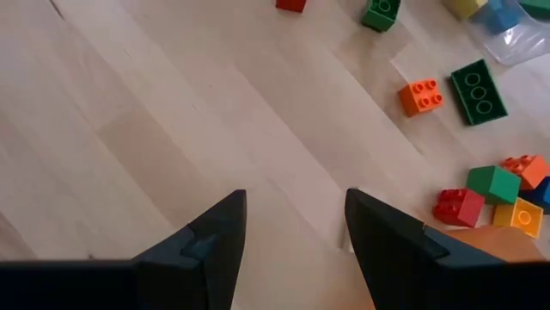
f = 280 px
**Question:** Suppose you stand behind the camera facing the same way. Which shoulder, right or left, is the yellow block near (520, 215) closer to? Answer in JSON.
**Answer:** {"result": "right"}

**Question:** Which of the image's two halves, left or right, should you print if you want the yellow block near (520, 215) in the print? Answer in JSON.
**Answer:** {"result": "right"}

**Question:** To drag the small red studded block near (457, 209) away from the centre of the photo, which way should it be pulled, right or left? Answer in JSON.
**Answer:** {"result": "right"}

